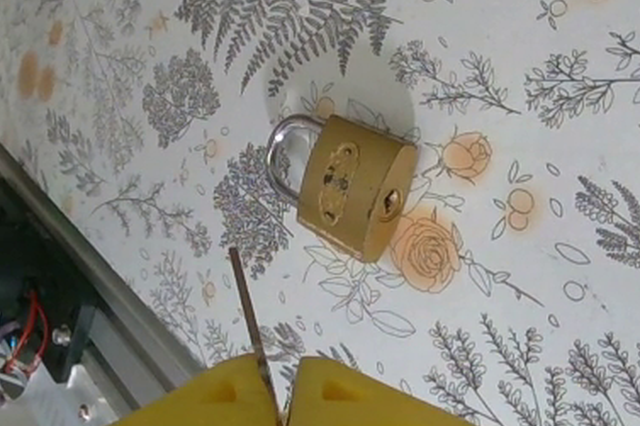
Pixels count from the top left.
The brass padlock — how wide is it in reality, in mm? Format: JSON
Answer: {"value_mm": 47}
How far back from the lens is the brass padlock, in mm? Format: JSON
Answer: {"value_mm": 250}
